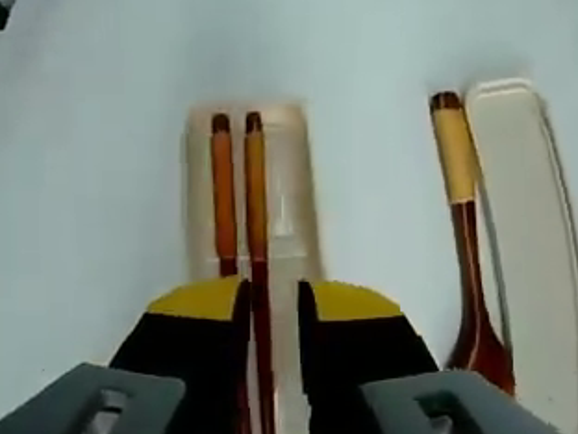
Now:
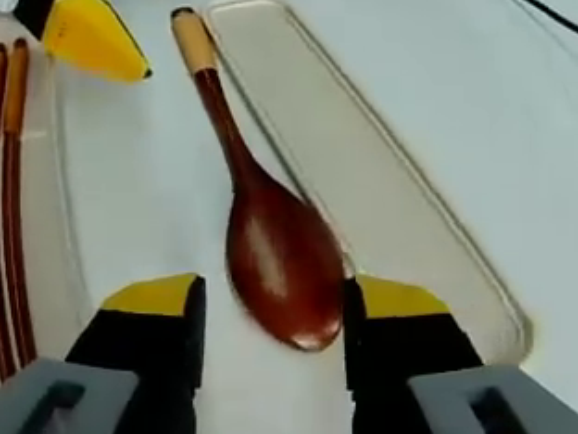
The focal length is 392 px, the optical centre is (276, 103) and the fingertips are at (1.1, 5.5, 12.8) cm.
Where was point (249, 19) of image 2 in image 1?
[504, 113]
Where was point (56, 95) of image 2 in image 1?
[312, 200]
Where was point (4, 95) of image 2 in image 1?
[238, 188]
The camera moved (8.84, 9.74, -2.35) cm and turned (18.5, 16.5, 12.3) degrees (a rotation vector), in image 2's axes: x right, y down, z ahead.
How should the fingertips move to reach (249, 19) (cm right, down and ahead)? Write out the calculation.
Match in image 1: (504, 113)
Lens distortion: large, but it mostly cancels out here
With the camera's turn undone = (504, 113) rotated by (-18.5, -16.5, -12.3) degrees = (388, 201)
Parallax in y = 201 - 19 = 182 px
Pixels from centre = 201 - 103 = 98 px
Depth = (focal length * move down - pixels from centre * move ahead) / parallax = (392 * 9.74 - 98 * (-2.35)) / 182 = (3818.08 - (-230.3)) / 182 = 4048.38 / 182 = 22.2 cm
Right of the camera = (x - centre x) * depth / focal length = (249 - 276) * 22.2 / 392 = -1.5 cm
Down from the camera = (y - centre y) * depth / focal length = (19 - 103) * 22.2 / 392 = -4.8 cm
Offset = (right, down, depth) - fingertips = (-1.5, -4.8, 22.2) - (1.1, 5.5, 12.8) = (-2.6, -10.3, 9.4) cm
Between the fingers? no
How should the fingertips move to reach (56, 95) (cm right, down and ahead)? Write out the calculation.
Match in image 1: (312, 200)
Lens distortion: large, but it mostly cancels out here
With the camera's turn undone = (312, 200) rotated by (-18.5, -16.5, -12.3) degrees = (233, 354)
Parallax in y = 354 - 95 = 259 px
Pixels from centre = 354 - 103 = 251 px
Depth = (focal length * move down - pixels from centre * move ahead) / parallax = (392 * 9.74 - 251 * (-2.35)) / 259 = (3818.08 - (-589.85)) / 259 = 4407.93 / 259 = 17.0 cm
Right of the camera ~ -10.7 cm
Down from the camera ~ -0.4 cm
Offset = (right, down, depth) - fingertips = (-10.7, -0.4, 17.0) - (1.1, 5.5, 12.8) = (-11.8, -5.9, 4.2) cm
Between the fingers? no
